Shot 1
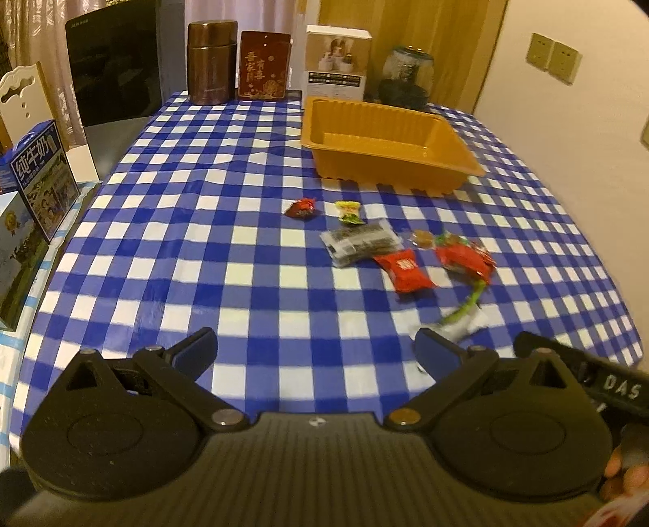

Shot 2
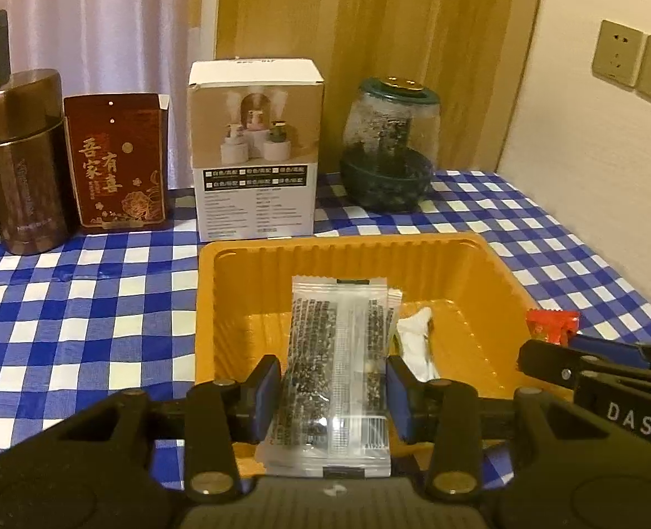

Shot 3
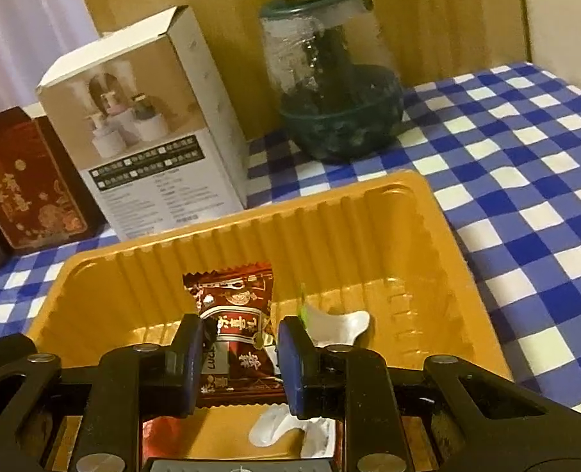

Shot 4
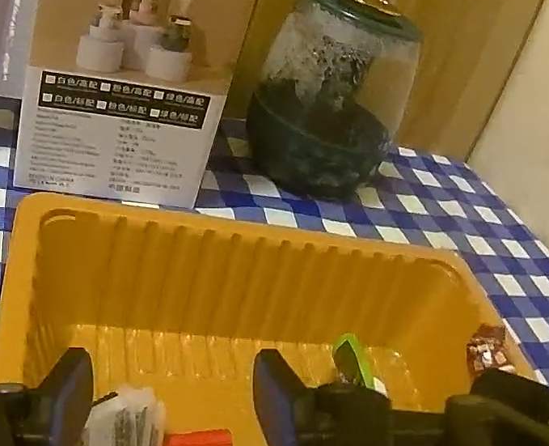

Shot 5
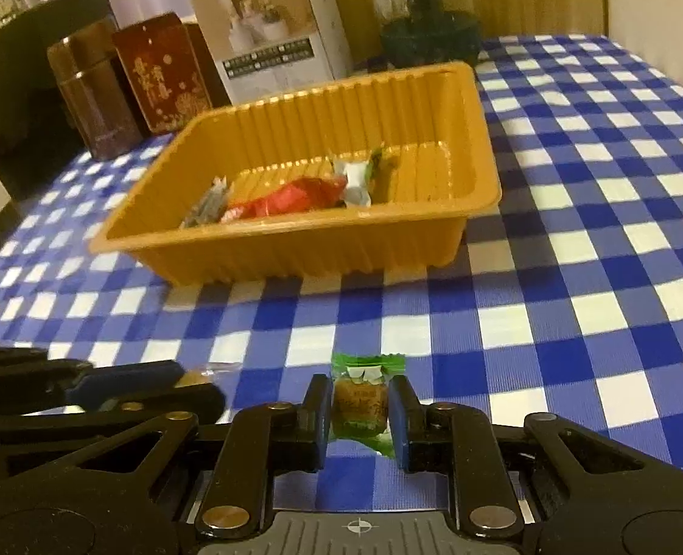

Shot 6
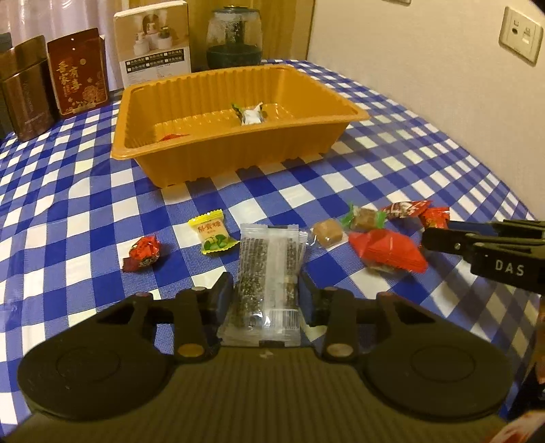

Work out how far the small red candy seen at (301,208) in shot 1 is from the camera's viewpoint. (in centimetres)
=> 35.8 centimetres or so.
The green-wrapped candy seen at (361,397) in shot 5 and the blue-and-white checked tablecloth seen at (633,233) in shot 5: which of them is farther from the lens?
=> The more distant is the blue-and-white checked tablecloth.
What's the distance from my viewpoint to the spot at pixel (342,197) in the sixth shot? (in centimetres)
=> The camera is 25.9 centimetres from the spot at pixel (342,197) in the sixth shot.
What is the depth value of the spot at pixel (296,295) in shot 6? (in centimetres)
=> Its depth is about 14.2 centimetres.
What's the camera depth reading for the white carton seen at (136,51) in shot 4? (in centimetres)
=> Close to 35.8 centimetres.
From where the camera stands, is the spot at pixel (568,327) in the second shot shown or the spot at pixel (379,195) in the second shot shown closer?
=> The spot at pixel (568,327) in the second shot shown, by the look of it.
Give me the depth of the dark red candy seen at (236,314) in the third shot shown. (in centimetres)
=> It's about 14.3 centimetres away.
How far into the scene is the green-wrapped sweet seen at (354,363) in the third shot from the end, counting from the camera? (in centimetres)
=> I'd say 32.2 centimetres.
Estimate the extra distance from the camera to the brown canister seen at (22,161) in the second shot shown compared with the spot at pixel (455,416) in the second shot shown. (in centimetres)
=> It's 26.0 centimetres farther away.
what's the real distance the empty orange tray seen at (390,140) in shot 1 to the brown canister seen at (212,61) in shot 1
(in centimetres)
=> Roughly 40.9 centimetres.
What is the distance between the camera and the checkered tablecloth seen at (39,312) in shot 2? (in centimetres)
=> I'd estimate 33.4 centimetres.
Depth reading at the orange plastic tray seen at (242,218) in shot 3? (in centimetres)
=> Looks like 32.5 centimetres.
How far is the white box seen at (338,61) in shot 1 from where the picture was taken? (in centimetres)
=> About 53.3 centimetres from the camera.
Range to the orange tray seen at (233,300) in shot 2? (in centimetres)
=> About 36.2 centimetres.
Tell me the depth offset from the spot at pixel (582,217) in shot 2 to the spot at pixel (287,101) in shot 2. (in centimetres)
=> Close to -17.4 centimetres.
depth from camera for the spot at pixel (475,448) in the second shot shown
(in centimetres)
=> 7.0 centimetres.
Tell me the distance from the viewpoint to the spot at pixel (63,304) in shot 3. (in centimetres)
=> Around 31.6 centimetres.
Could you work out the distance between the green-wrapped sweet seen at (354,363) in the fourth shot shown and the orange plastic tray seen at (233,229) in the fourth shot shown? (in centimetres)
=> They're about 9.9 centimetres apart.
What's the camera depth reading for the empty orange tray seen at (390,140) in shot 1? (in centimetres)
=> 54.8 centimetres or so.
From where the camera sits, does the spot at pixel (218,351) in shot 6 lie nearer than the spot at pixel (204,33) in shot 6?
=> yes
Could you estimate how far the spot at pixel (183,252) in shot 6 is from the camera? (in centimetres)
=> Close to 20.1 centimetres.
